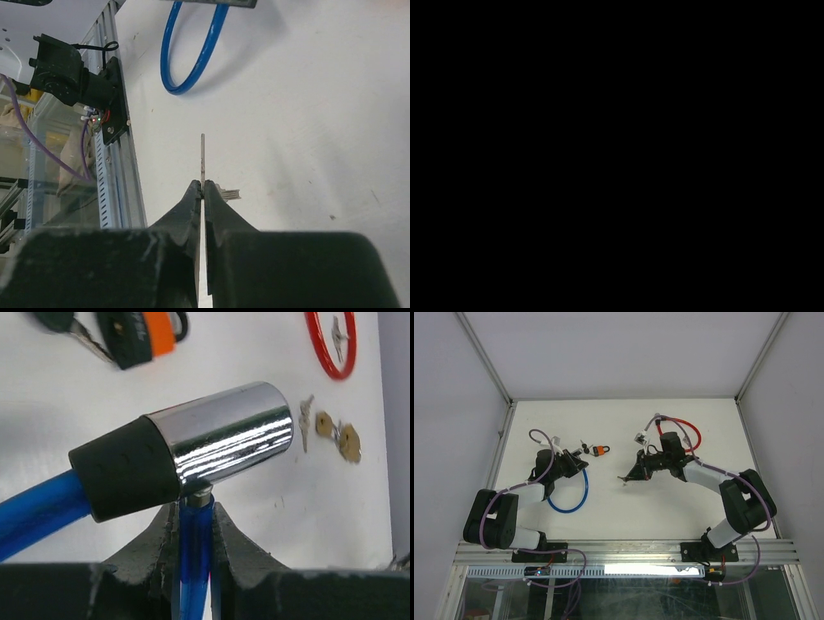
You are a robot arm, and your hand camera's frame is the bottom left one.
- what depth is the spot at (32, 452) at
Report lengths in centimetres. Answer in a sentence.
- From the lens, the spot at (32, 452) is about 15.9 centimetres away.
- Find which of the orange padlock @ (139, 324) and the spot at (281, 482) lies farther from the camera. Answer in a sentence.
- Of the orange padlock @ (139, 324) and the spot at (281, 482), the one farther from the camera is the spot at (281, 482).
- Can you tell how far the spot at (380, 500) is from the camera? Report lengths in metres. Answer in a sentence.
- The z-distance from the camera to the spot at (380, 500) is 0.664 metres.
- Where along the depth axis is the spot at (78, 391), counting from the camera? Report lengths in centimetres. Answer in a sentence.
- In this image, the depth of the spot at (78, 391) is roughly 17.9 centimetres.
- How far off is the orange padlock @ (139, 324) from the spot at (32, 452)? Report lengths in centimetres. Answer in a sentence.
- A straight line from the spot at (32, 452) to the orange padlock @ (139, 324) would be 9.1 centimetres long.
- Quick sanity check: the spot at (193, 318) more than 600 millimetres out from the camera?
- No
